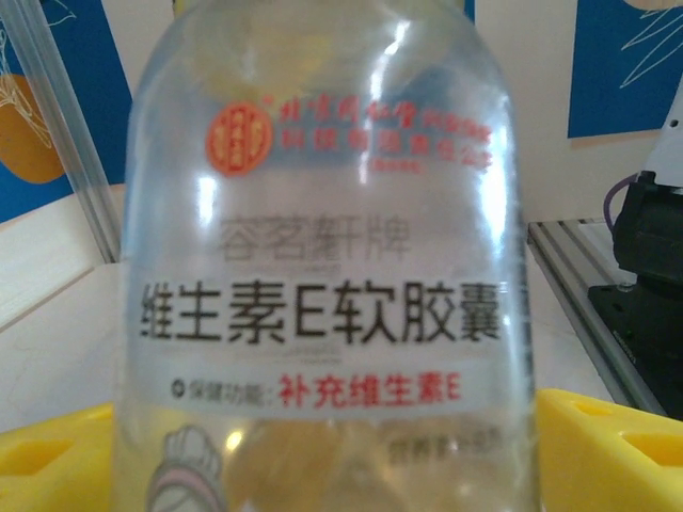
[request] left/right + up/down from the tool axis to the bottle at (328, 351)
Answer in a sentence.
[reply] In the wrist camera view, aligning the jaws with the bottle at (328, 351) takes a move of 0 centimetres to the left and 3 centimetres up.
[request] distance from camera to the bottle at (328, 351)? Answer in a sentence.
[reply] The camera's distance to the bottle at (328, 351) comes out to 6 centimetres.
